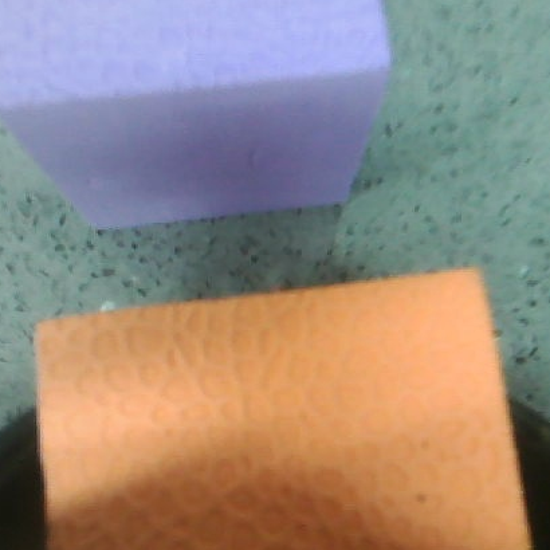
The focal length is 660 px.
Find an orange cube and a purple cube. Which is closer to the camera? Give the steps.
Orange cube: at (270, 454), depth ≈ 8.0 cm
Purple cube: at (191, 105), depth ≈ 10.3 cm
Compare the depths: 8.0 < 10.3
Closer: orange cube
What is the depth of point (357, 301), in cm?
8.8
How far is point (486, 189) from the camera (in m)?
0.157
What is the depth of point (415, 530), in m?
0.078
